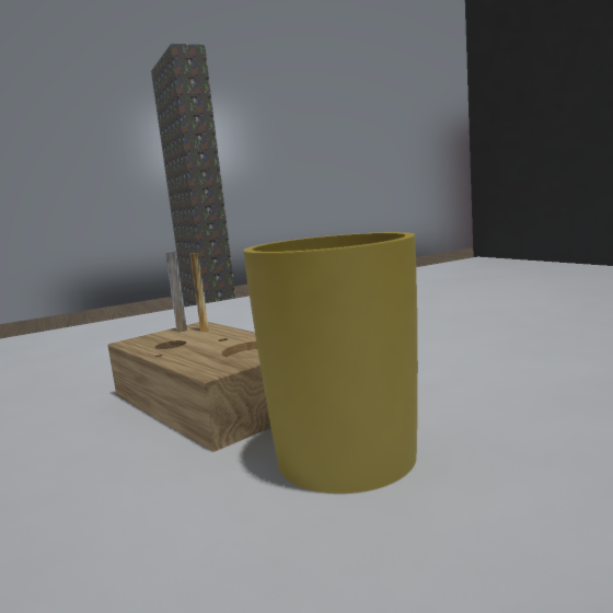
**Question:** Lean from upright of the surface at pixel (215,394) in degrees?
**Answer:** 0°

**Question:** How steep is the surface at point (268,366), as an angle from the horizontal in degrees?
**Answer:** 87°

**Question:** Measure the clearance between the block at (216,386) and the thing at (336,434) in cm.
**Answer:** 2 centimeters

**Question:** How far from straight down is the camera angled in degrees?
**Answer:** 79°

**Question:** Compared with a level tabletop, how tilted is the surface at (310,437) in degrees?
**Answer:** 86°

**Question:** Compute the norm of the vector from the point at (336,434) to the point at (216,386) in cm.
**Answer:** 7 centimeters

